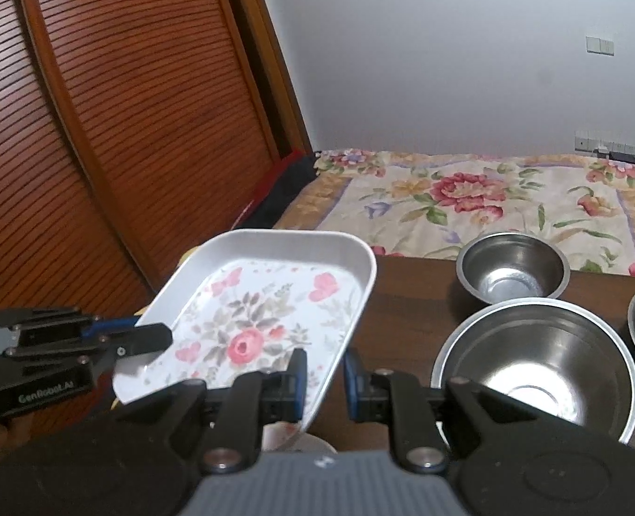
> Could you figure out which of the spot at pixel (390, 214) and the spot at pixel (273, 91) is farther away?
spot at pixel (273, 91)
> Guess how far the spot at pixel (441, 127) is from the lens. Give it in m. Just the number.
1.95
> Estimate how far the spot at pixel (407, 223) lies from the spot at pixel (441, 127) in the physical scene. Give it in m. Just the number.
1.29
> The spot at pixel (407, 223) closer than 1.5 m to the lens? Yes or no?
yes
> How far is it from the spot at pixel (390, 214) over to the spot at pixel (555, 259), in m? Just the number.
0.77
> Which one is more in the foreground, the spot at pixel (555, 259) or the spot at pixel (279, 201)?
spot at pixel (555, 259)
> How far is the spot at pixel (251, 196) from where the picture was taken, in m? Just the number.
1.27
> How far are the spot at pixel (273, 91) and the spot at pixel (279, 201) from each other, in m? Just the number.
0.46
